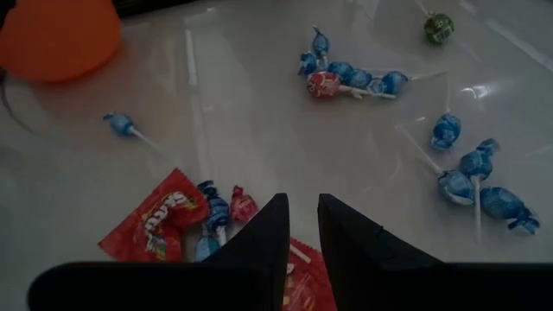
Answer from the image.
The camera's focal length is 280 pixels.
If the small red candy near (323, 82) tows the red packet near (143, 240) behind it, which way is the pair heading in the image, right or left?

right

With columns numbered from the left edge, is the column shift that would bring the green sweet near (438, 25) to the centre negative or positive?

negative

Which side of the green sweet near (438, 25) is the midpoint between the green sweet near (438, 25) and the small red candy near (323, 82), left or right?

left

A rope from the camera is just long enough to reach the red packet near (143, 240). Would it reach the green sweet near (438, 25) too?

no

